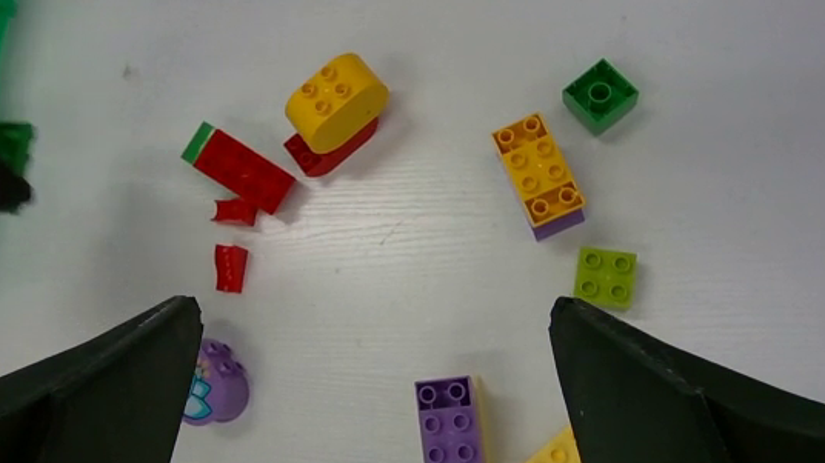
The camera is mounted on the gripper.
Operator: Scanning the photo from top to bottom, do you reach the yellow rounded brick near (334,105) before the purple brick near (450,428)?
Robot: yes
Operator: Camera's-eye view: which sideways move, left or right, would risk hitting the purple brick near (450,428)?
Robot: right
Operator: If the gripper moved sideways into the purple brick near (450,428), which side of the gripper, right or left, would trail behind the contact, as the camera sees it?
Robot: left
